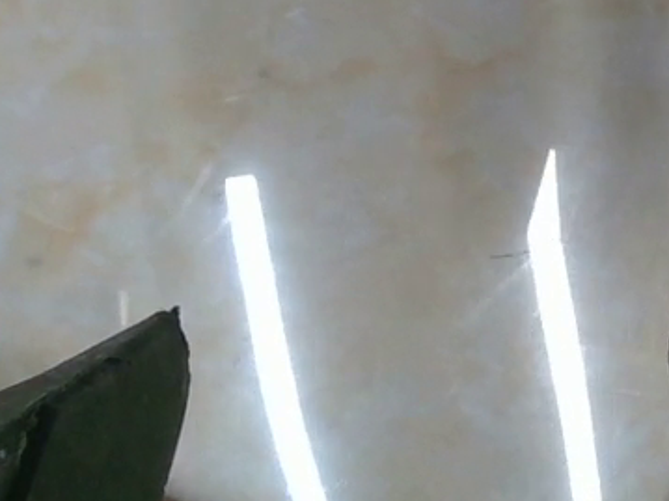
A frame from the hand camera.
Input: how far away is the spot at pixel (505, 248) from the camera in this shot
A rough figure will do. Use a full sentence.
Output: From the viewpoint of this photo, the spot at pixel (505, 248) is 0.25 m away.
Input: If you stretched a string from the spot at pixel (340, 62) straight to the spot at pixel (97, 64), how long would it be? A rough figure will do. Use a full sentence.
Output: The distance separating the spot at pixel (340, 62) and the spot at pixel (97, 64) is roughly 0.09 m.
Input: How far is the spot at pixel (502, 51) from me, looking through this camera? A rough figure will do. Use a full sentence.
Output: Looking through the camera, the spot at pixel (502, 51) is about 0.24 m away.
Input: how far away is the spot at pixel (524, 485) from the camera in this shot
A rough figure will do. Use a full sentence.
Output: The camera is separated from the spot at pixel (524, 485) by 0.27 m.
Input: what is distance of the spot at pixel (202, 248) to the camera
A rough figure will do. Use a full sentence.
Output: The spot at pixel (202, 248) appears at a camera distance of 0.30 m.
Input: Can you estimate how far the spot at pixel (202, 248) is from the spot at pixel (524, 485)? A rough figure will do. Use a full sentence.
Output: The real-world distance between the spot at pixel (524, 485) and the spot at pixel (202, 248) is approximately 0.14 m.
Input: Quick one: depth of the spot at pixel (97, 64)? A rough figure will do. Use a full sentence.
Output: Along the camera's viewing axis, the spot at pixel (97, 64) is 0.30 m out.
